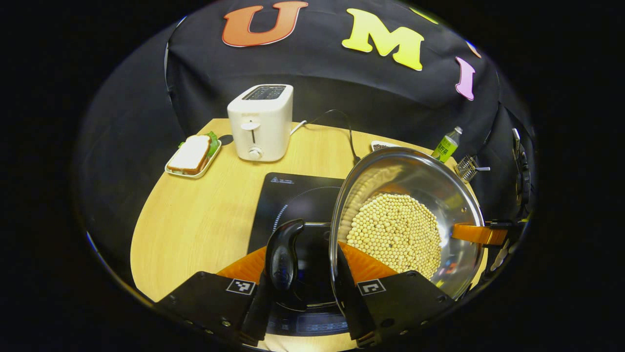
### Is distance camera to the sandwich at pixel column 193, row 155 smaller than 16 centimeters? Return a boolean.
false

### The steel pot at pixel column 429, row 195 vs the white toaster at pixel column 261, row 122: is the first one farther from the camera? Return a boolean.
false

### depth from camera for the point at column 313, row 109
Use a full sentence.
The point at column 313, row 109 lies at roughly 53.0 centimeters from the camera.

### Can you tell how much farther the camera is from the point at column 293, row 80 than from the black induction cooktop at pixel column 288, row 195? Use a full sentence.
Along the optical axis, the point at column 293, row 80 is offset behind the black induction cooktop at pixel column 288, row 195 by 17.0 centimeters.

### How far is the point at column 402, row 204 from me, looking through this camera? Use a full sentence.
The distance between the camera and the point at column 402, row 204 comes out to 20.2 centimeters.

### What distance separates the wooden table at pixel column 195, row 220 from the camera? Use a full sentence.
The depth of the wooden table at pixel column 195, row 220 is 24.3 centimeters.

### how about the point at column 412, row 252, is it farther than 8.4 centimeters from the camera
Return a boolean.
true

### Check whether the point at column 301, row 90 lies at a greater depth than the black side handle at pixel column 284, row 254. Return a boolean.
true

